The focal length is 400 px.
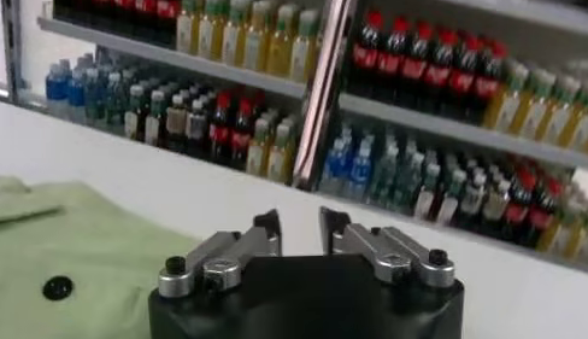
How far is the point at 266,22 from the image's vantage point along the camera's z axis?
1.187m

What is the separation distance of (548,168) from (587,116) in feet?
0.883

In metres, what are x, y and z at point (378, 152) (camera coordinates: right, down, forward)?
(0.277, -0.055, 1.289)

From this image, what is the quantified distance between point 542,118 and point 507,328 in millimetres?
1000

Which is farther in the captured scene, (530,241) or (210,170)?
(530,241)

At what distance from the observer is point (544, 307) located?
0.331 meters

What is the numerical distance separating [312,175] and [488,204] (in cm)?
53.8

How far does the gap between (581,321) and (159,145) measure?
1.247 metres

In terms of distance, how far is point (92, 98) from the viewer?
4.403 ft

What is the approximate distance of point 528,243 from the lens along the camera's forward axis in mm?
1206

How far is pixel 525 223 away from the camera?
46.98 inches

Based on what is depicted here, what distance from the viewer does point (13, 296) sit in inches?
9.31

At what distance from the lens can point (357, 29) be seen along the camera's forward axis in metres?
1.090

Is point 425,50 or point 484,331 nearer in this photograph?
point 484,331

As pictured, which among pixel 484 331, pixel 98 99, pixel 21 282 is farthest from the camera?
pixel 98 99

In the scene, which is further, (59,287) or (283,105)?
(283,105)

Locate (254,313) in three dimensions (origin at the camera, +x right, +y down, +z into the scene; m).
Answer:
(-0.014, 0.052, 0.146)

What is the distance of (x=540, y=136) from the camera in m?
1.115

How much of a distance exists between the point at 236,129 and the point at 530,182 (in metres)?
0.912

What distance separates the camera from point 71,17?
4.203ft

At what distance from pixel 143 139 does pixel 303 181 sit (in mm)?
568

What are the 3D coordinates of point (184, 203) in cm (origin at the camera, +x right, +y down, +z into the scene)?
(-9.7, 3.0, 36.2)

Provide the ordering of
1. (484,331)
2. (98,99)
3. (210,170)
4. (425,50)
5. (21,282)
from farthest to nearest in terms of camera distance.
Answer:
(98,99) > (425,50) > (210,170) > (484,331) > (21,282)
